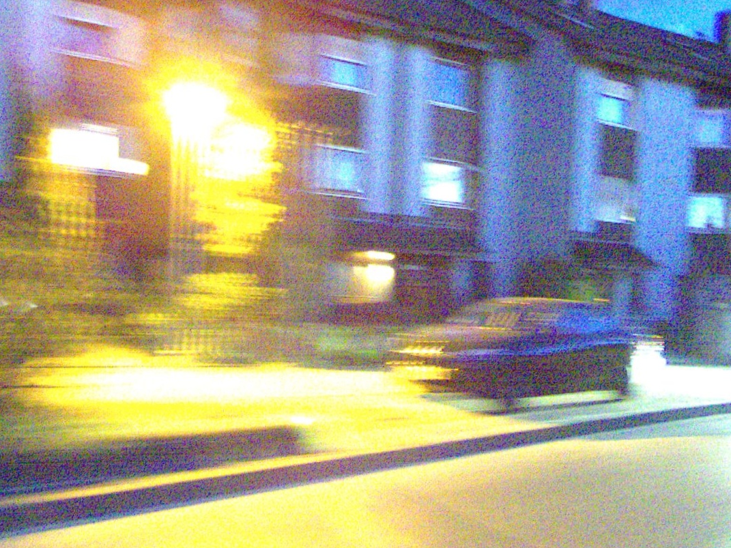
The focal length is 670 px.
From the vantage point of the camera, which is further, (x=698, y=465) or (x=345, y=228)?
(x=345, y=228)

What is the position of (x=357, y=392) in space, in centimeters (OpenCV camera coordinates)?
(-13, 160, 945)

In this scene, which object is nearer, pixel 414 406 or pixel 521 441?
pixel 521 441

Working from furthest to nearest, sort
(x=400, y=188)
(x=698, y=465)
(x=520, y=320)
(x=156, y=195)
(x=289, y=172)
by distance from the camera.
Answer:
(x=400, y=188) > (x=156, y=195) > (x=289, y=172) > (x=520, y=320) > (x=698, y=465)

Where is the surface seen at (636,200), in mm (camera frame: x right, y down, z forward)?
(8286, -2134, 22202)

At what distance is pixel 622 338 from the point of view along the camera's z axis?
34.3 feet

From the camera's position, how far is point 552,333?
932 centimetres

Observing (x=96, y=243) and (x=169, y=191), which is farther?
(x=96, y=243)

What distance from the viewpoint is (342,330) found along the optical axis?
41.1 ft

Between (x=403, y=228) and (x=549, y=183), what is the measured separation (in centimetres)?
496

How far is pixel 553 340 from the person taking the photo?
941cm

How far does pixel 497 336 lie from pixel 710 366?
10.7 meters

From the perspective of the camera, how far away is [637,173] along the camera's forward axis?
2197cm

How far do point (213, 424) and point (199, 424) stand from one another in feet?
0.42

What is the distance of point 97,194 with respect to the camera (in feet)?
51.1

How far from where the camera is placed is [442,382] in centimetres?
877

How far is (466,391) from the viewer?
8.71 metres

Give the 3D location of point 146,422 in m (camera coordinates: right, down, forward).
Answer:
(-1.82, 1.19, 5.36)

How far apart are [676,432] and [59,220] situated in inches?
345

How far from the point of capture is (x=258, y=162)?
36.7 feet

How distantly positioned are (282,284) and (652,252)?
14.6 m

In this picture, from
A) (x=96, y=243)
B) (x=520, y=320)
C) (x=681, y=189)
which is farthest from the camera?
(x=681, y=189)

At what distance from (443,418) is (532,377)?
1.77 m
